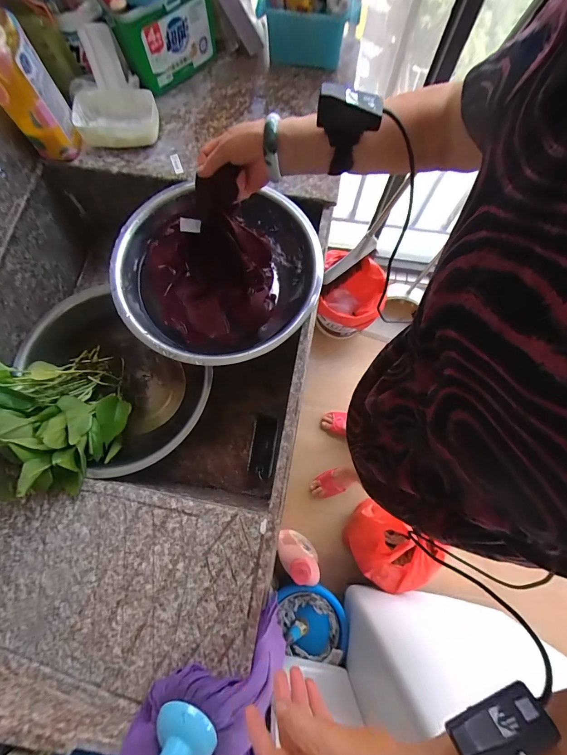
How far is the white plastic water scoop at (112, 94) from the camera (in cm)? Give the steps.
Edges: (104, 23), (104, 148)
True size ≈ 23.2 cm
Size in pixels = 148 − 23 = 125 px
Focal length ≈ 320 px
Distance = focal length × true size / size in pixels = 320 × 23.2 / 125 = 59.4 cm
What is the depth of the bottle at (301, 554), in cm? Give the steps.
Edges: (293, 530), (301, 585)
True size ≈ 18.1 cm
Size in pixels = √((301 − 293)² + (585 − 530)²) = 56 px
Distance = focal length × true size / size in pixels = 320 × 18.1 / 56 = 103.4 cm
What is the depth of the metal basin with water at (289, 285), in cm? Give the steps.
Edges: (109, 271), (323, 271)
True size ≈ 39.2 cm
Size in pixels = 323 − 109 = 214 px
Distance = focal length × true size / size in pixels = 320 × 39.2 / 214 = 58.6 cm
